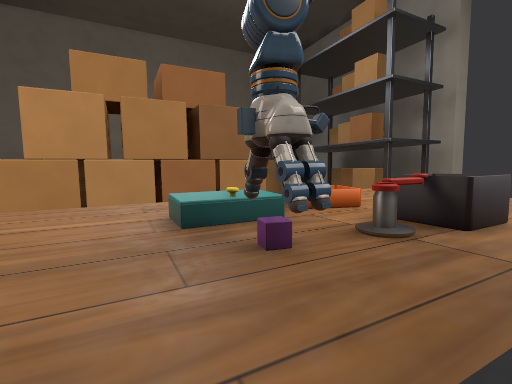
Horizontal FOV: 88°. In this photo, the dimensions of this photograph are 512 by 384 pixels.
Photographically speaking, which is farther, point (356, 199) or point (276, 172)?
point (356, 199)

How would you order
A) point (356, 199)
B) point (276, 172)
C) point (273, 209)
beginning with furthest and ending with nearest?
point (356, 199) > point (273, 209) > point (276, 172)

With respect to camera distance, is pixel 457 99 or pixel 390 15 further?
pixel 457 99

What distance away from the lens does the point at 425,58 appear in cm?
416.8

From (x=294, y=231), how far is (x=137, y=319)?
0.985 feet

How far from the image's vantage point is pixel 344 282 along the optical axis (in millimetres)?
249

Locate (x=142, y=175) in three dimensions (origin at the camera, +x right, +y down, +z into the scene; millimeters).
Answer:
(-1275, -185, 2992)

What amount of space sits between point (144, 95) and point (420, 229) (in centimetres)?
346.1

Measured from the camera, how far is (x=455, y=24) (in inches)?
163.73

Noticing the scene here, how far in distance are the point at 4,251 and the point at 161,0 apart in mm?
6767

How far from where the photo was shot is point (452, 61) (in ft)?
13.854

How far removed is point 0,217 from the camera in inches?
24.79

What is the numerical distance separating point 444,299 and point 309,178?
0.522 ft

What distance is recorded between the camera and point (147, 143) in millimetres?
3000

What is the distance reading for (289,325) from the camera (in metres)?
0.183

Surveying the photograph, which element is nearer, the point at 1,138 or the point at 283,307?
the point at 283,307

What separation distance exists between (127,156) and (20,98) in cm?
102.0

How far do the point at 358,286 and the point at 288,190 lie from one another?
0.111 metres

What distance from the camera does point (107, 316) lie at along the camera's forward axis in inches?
7.76

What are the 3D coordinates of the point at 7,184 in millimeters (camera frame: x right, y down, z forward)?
(-2311, -70, 2477)

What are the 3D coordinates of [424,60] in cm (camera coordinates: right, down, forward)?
(291.3, -227.3, 460.3)

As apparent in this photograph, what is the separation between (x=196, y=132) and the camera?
11.114 feet

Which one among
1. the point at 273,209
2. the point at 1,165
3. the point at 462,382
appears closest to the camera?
the point at 462,382
